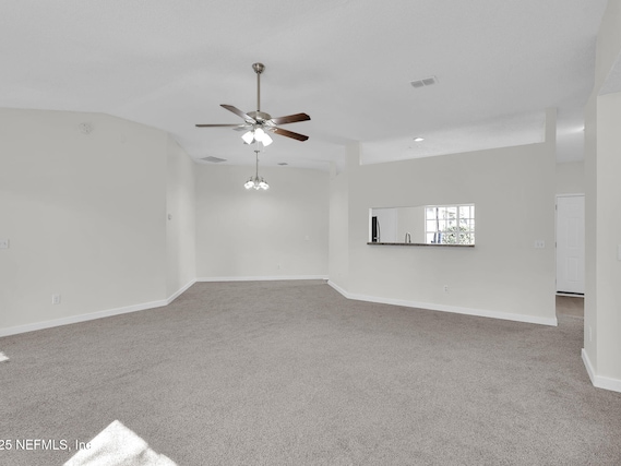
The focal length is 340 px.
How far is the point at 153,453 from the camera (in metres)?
1.91

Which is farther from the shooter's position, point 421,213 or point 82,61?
point 421,213

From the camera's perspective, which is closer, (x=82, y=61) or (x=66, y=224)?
(x=82, y=61)

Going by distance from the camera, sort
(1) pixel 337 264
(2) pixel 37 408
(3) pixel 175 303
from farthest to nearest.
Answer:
1. (1) pixel 337 264
2. (3) pixel 175 303
3. (2) pixel 37 408

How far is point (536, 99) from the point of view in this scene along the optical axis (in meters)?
4.12

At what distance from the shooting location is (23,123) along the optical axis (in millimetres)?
4434

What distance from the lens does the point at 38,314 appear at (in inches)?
177

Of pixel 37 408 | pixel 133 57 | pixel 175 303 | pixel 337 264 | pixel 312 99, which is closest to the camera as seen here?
pixel 37 408

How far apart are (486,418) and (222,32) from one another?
11.5ft

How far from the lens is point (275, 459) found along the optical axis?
72.1 inches

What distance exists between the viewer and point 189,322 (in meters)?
4.68

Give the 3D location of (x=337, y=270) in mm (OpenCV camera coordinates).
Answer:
(594, 796, 7282)

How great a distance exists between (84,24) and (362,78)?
2.52 metres

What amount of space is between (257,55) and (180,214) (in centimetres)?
435

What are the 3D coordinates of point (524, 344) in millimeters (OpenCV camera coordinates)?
(2354, 1223, 3664)

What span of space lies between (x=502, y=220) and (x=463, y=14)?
3.15m

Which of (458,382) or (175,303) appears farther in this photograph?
(175,303)

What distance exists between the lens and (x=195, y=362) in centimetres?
322

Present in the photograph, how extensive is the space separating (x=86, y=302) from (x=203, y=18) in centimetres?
416

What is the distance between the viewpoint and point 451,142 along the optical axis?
606 cm

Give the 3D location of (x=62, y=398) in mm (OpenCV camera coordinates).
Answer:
(-1817, 1219, 2557)

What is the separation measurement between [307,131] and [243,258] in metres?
4.14

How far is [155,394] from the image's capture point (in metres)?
2.61
